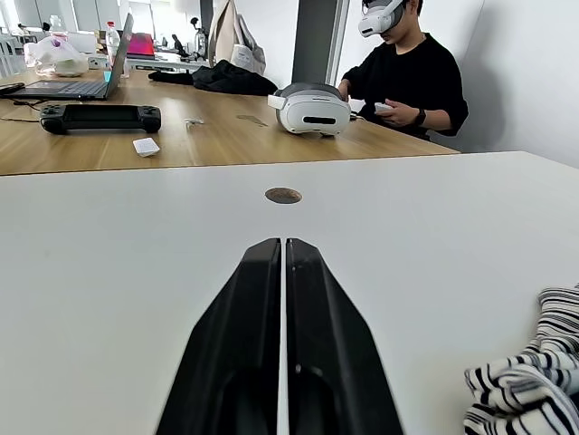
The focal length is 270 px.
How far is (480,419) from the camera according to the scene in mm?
142

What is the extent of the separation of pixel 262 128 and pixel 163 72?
0.896 meters

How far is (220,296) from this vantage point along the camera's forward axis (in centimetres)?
6.7

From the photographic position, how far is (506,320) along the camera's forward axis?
0.734 ft

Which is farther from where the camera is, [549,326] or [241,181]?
[241,181]

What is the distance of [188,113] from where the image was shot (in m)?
0.731

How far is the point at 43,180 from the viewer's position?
13.26 inches

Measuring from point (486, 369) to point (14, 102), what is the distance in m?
0.980

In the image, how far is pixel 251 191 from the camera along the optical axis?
1.222 feet

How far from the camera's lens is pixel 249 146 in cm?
55.2

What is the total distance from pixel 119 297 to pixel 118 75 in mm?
955

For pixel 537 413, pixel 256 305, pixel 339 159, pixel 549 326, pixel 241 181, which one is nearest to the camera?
pixel 256 305

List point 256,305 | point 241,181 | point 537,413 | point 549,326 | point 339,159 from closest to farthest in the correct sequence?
point 256,305, point 537,413, point 549,326, point 241,181, point 339,159

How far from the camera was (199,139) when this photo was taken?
0.555 metres

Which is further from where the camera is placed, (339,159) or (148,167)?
(339,159)

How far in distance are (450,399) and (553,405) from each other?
48 mm

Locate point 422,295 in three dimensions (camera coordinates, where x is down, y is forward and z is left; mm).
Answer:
(54, 239, -114)

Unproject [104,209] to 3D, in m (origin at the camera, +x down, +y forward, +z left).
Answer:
(-0.026, 0.295, 0.201)

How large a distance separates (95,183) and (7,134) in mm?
287

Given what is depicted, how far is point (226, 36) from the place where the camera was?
1.431m

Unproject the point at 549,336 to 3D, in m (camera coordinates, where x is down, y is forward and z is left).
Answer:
(0.076, 0.202, -0.192)

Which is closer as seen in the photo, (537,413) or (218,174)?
(537,413)

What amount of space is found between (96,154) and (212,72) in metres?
1.013
